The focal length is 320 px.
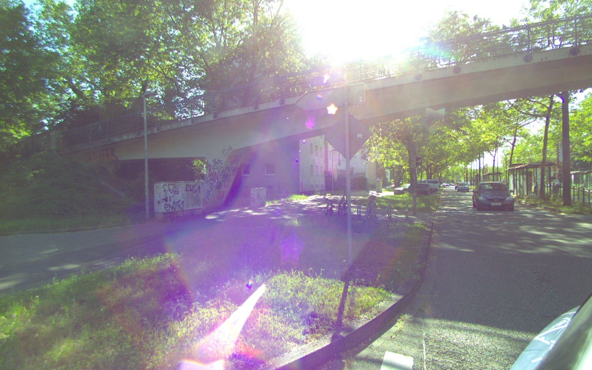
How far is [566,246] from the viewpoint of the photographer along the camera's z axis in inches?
299

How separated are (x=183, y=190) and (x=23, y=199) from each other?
5.82 meters

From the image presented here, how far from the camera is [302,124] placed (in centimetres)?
1465

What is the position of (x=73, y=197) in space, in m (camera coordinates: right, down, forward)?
(-8.76, 0.47, 12.45)

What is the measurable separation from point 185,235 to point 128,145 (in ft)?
38.7

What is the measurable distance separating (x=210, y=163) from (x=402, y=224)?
1005 centimetres

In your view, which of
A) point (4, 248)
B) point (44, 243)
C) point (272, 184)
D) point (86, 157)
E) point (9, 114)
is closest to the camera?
point (4, 248)

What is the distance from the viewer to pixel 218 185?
649 inches

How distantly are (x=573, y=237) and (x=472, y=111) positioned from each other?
27499mm

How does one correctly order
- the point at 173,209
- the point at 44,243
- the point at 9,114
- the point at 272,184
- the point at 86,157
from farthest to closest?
the point at 272,184 > the point at 86,157 > the point at 9,114 > the point at 173,209 > the point at 44,243

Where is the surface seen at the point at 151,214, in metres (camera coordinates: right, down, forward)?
(-5.55, 1.10, 12.23)

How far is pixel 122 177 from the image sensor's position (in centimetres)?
2128

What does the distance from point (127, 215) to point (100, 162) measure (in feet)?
32.4

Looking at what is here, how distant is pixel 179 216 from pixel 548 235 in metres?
12.0

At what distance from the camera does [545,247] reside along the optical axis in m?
7.63

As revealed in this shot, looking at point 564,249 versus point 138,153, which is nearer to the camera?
point 564,249

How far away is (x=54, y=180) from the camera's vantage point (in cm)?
1296

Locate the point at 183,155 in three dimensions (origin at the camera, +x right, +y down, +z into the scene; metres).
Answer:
(-5.95, -1.53, 16.85)

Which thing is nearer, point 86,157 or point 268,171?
point 86,157

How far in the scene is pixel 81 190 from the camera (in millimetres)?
13150

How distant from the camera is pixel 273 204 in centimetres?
1927

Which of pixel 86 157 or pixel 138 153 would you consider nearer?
pixel 138 153

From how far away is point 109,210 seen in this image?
1305cm
